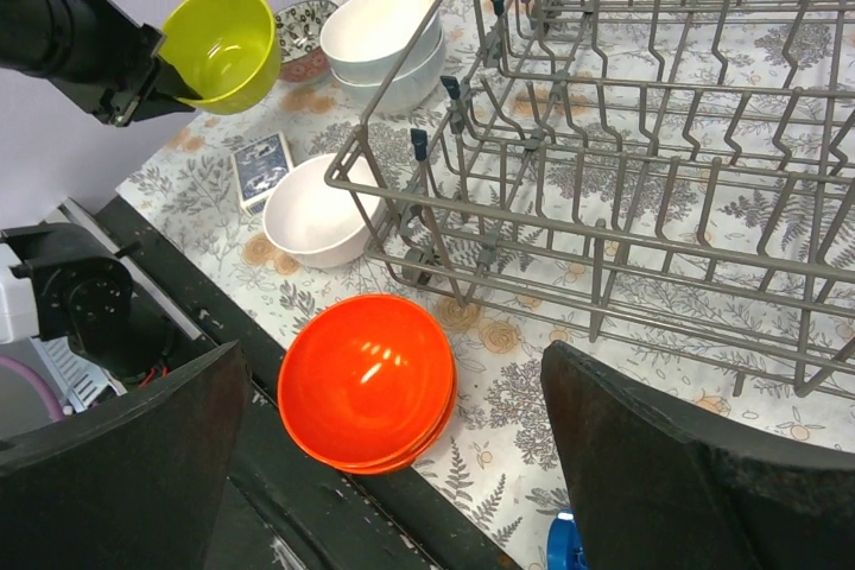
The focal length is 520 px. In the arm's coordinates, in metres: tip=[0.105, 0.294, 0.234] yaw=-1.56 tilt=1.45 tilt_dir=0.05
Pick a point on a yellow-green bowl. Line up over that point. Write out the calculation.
Yellow-green bowl: at (221, 46)
Spot straight below the gripper: (502, 498)
Gap right in the picture ≈ -0.190 m
Gap up in the picture ≈ 0.365 m
Picture right, in the arm's axes = (cos(yaw), sin(yaw)) = (cos(-1.56), sin(-1.56)) = (0.011, -1.000)
Picture up, in the arm's axes = (-sin(yaw), cos(yaw)) = (1.000, 0.011)
Move = gap right * picture right + gap up * picture up = -0.190 * (0.011, -1.000) + 0.365 * (1.000, 0.011) = (0.363, 0.194) m
New position = tip + move = (0.105, 0.294) + (0.363, 0.194) = (0.468, 0.488) m
Length of the move = sqrt(0.363^2 + 0.194^2) = 0.412 m
Lined up before the move (within 0.02 m)? 0.412 >= 0.02, so no
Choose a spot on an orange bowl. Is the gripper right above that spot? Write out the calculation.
Orange bowl: at (367, 382)
Spot straight below the gripper: (502, 498)
Gap right in the picture ≈ -0.075 m
Gap up in the picture ≈ 0.068 m
Picture right, in the arm's axes = (cos(yaw), sin(yaw)) = (cos(-1.56), sin(-1.56)) = (0.011, -1.000)
Picture up, in the arm's axes = (-sin(yaw), cos(yaw)) = (1.000, 0.011)
Move = gap right * picture right + gap up * picture up = -0.075 * (0.011, -1.000) + 0.068 * (1.000, 0.011) = (0.067, 0.076) m
New position = tip + move = (0.105, 0.294) + (0.067, 0.076) = (0.172, 0.370) m
Length of the move = sqrt(0.067^2 + 0.076^2) = 0.101 m
Lined up (within 0.02 m)? 0.101 >= 0.02, so no
